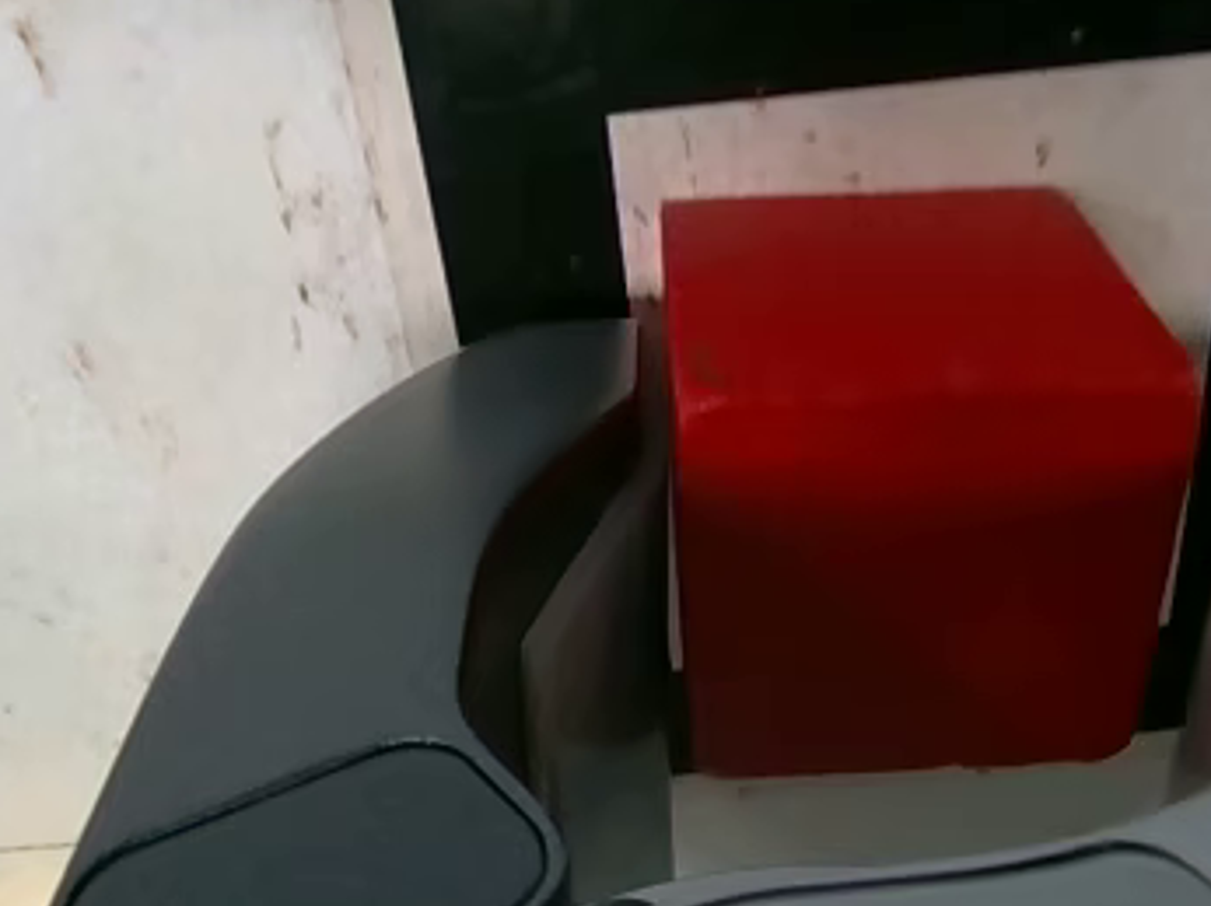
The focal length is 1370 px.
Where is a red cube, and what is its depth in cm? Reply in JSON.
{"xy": [932, 404], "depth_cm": 10.2}
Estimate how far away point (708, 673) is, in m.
0.114
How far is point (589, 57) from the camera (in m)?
0.126
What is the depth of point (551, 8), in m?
0.124
